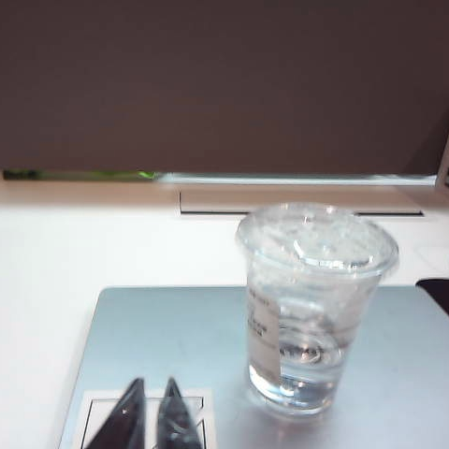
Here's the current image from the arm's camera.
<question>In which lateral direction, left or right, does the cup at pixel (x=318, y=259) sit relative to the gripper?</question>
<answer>right</answer>
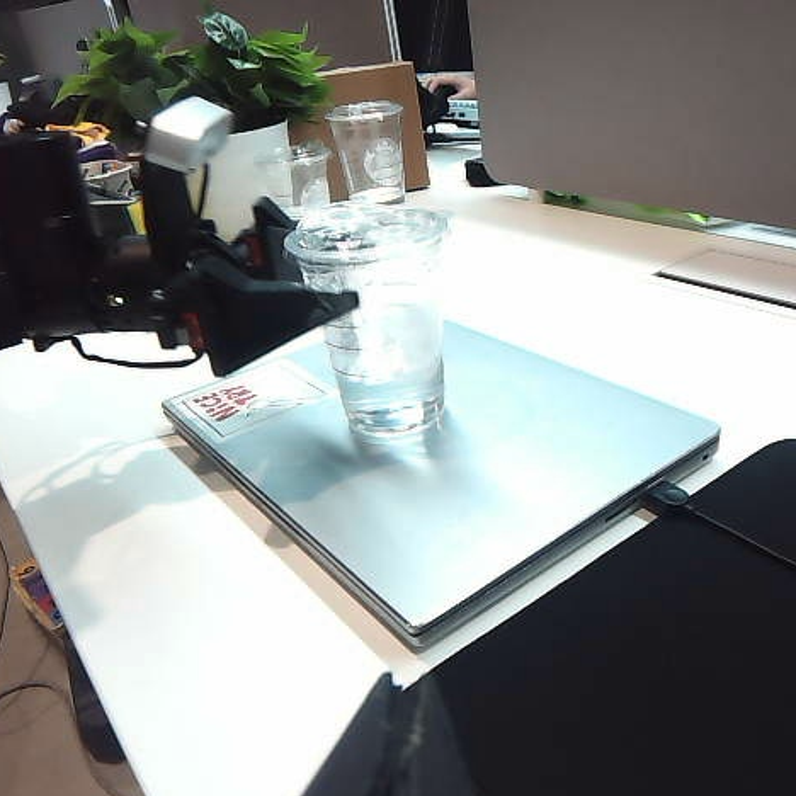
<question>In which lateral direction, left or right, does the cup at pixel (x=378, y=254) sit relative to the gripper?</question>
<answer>left</answer>
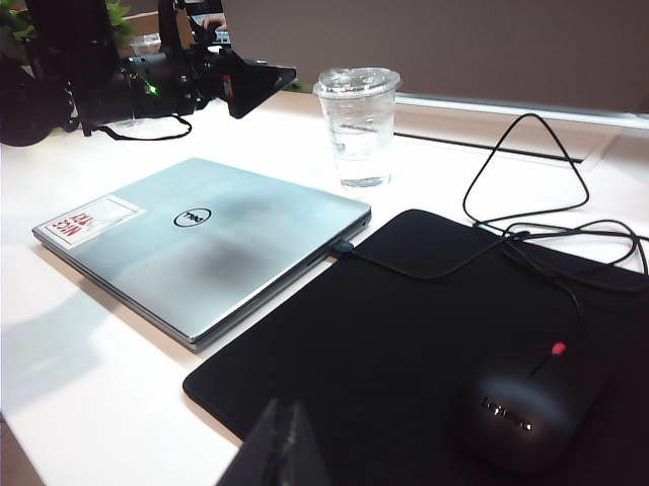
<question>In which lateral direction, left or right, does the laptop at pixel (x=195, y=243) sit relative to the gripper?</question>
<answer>left</answer>
